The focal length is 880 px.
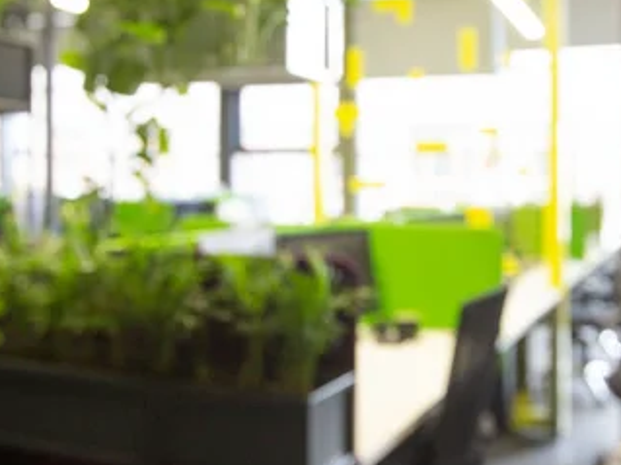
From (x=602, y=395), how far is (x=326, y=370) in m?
4.53

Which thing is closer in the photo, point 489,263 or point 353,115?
point 489,263

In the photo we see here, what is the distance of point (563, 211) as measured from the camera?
5.06 m

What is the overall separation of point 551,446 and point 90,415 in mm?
3462

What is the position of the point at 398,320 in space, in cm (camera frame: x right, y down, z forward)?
(34, 34, 339)

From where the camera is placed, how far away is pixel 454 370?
2.37m

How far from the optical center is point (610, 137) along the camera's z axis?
9.03 m

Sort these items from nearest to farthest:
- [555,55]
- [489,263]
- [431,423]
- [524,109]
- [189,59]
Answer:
[189,59] < [431,423] < [489,263] < [555,55] < [524,109]

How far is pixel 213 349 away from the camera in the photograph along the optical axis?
1677 mm

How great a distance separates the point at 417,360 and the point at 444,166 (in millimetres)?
6513

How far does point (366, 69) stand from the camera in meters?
9.64

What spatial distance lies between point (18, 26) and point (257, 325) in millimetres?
1479

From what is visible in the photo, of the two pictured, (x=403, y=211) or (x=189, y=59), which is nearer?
(x=189, y=59)

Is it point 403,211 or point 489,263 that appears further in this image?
point 403,211

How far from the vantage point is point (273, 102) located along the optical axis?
995 cm

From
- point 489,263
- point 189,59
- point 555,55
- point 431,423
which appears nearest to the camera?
point 189,59

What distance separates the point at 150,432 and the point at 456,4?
8326 millimetres

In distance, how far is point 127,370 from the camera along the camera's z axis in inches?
67.1

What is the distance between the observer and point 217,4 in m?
1.51

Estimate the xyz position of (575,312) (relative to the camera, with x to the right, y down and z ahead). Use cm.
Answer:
(174, 52, 577)

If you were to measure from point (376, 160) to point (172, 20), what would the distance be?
8427 mm

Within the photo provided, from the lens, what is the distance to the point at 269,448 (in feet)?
5.13

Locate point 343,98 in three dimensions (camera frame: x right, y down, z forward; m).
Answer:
(0.21, -0.86, 5.62)
